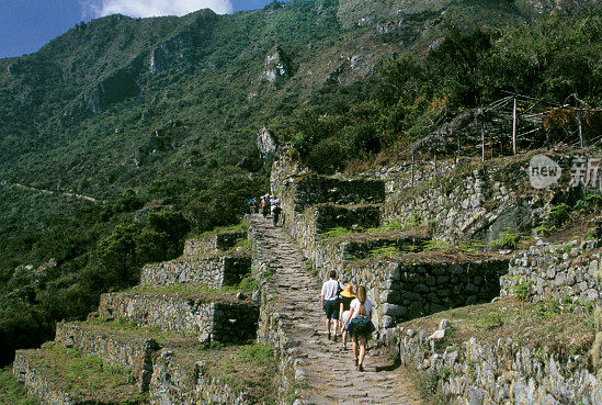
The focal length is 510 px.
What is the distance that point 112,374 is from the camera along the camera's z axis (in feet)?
55.5

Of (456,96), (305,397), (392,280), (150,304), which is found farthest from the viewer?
(456,96)

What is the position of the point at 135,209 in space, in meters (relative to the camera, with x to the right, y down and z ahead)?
(-17.10, 0.59, 54.17)

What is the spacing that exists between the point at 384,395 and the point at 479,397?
6.45ft

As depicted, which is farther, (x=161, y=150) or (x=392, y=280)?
(x=161, y=150)

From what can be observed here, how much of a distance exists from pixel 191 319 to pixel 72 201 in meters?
58.2

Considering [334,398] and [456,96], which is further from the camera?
[456,96]

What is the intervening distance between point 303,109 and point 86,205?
29107mm

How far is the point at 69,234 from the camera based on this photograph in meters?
54.1

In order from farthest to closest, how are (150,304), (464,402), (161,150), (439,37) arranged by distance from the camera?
(161,150) > (439,37) > (150,304) > (464,402)

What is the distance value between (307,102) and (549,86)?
4384 cm

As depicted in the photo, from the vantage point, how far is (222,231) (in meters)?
26.4

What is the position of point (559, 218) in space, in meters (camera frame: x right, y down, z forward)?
(5.61, 0.36, 10.73)

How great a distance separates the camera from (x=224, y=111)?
7871cm

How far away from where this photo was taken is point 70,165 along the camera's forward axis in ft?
259

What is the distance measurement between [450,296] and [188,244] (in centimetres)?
1809

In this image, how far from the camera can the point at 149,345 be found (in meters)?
14.5

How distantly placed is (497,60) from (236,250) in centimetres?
1628

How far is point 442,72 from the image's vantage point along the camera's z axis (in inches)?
1292

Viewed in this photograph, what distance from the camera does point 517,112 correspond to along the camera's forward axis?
55.5ft

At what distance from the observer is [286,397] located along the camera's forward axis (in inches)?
310

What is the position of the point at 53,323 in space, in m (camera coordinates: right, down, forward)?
(-14.89, 7.21, 32.25)

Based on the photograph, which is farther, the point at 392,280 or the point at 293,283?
the point at 293,283
